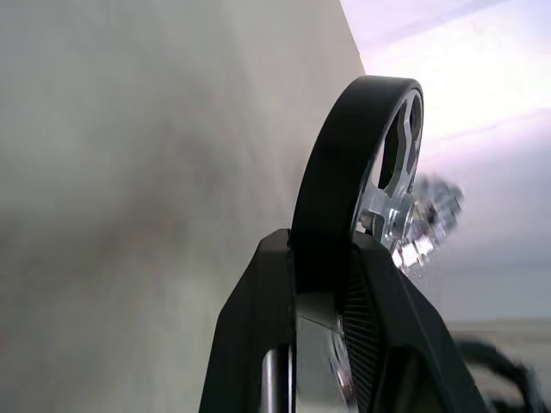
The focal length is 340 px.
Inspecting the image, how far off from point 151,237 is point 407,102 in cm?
10.1

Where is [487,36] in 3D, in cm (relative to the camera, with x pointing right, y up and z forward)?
(42.4, 34.5, 67.3)

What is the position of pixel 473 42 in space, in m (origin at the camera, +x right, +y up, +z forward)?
(0.403, 0.339, 0.687)

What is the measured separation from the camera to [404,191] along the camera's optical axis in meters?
0.134

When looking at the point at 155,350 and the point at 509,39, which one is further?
the point at 509,39

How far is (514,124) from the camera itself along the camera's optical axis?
0.828m

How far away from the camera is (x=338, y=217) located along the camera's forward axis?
7.8 cm

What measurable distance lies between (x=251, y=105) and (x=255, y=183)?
5.5 cm

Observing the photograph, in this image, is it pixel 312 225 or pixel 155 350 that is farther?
pixel 155 350

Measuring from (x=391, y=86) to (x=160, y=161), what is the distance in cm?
9.5

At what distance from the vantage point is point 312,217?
0.264ft

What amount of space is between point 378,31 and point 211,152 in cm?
64.9

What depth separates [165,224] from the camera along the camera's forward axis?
0.138 metres

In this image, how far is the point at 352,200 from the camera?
7.7 centimetres

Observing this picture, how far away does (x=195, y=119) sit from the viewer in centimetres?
17.0

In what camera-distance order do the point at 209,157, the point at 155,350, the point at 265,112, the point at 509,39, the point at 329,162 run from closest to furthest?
the point at 329,162, the point at 155,350, the point at 209,157, the point at 265,112, the point at 509,39

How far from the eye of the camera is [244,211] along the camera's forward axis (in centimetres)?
20.1

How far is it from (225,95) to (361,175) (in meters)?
0.145

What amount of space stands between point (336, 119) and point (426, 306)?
0.048m

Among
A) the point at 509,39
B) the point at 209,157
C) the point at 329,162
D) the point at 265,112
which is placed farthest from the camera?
the point at 509,39

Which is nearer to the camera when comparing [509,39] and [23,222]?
[23,222]

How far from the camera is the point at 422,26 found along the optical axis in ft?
2.197

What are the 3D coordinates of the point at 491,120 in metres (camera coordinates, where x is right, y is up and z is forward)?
(0.532, 0.217, 0.833)
